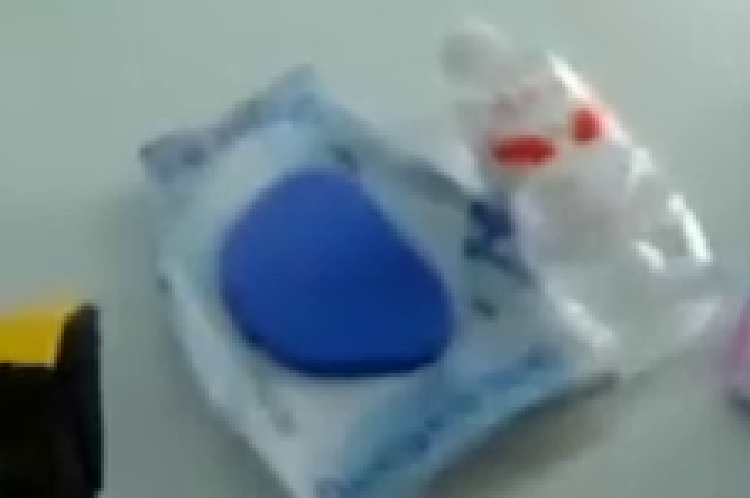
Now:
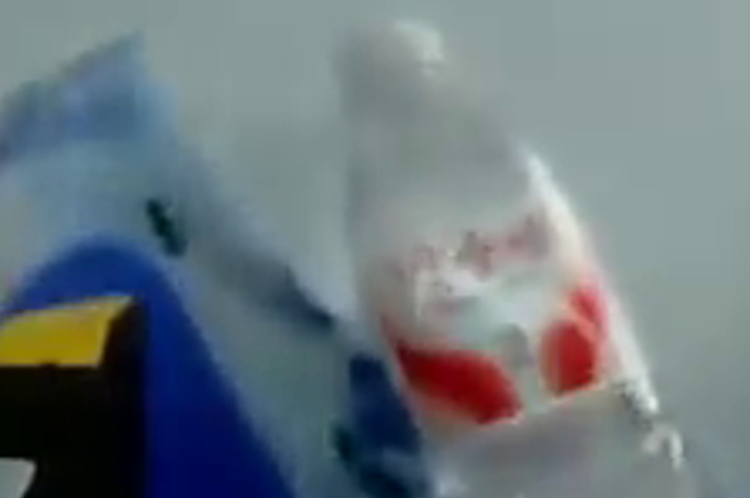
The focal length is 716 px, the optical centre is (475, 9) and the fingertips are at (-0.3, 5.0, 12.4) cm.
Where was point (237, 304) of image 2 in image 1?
[397, 189]
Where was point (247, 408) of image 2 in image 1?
[408, 240]
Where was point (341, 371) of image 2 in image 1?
[465, 212]
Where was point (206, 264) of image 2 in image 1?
[375, 171]
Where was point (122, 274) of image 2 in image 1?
[318, 187]
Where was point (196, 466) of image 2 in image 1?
[374, 278]
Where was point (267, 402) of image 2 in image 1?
[420, 235]
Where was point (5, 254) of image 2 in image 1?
[244, 185]
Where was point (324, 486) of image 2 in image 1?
[458, 272]
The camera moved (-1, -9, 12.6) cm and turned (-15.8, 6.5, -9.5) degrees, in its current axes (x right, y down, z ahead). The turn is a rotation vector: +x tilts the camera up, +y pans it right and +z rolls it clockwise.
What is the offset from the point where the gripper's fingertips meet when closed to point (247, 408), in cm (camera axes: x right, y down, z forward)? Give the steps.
Match in image 1: (408, 240)
Lens distortion: too large to triangulate
Depth by eye ≈ 14.6 cm
Right of the camera ≈ -5.5 cm
Down from the camera ≈ 9.6 cm
From the fingertips = (right, down, depth) - fingertips = (-5.5, 9.6, 14.6) - (-0.3, 5.0, 12.4) = (-5.2, 4.6, 2.2) cm
Between the fingers? no
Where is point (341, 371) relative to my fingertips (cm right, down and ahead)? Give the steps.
Match in image 1: (465, 212)
Lens distortion: too large to triangulate
Depth by eye ≈ 15.6 cm
Right of the camera ≈ -3.3 cm
Down from the camera ≈ 8.8 cm
From the fingertips = (right, down, depth) - fingertips = (-3.3, 8.8, 15.6) - (-0.3, 5.0, 12.4) = (-3.0, 3.8, 3.2) cm
Between the fingers? no
